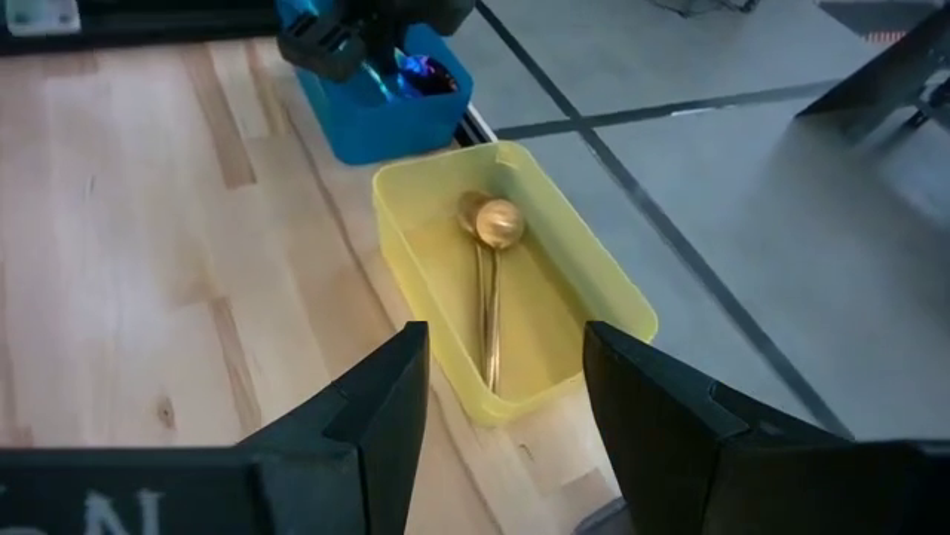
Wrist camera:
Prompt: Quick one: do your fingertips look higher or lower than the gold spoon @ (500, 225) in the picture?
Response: lower

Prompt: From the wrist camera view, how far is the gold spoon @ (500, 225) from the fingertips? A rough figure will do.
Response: 28 centimetres

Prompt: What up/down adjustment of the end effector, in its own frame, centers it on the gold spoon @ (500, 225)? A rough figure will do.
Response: down: 5 centimetres

